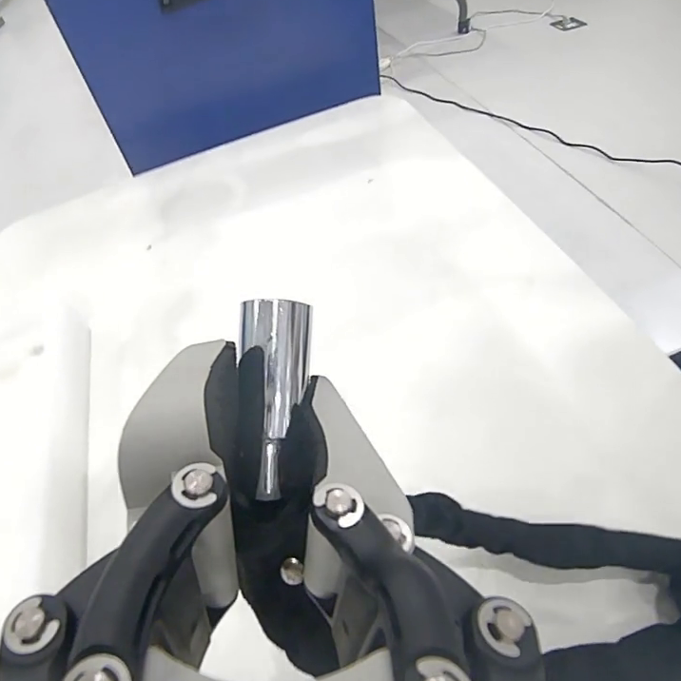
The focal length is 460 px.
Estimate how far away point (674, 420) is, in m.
0.258
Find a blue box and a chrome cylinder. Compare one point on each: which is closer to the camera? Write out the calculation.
Blue box: pixel (223, 20), depth ≈ 56.9 cm
Chrome cylinder: pixel (275, 384), depth ≈ 11.8 cm
Depths: 11.8 < 56.9
Answer: chrome cylinder
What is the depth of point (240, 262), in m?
0.458
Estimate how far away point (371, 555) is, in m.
0.080
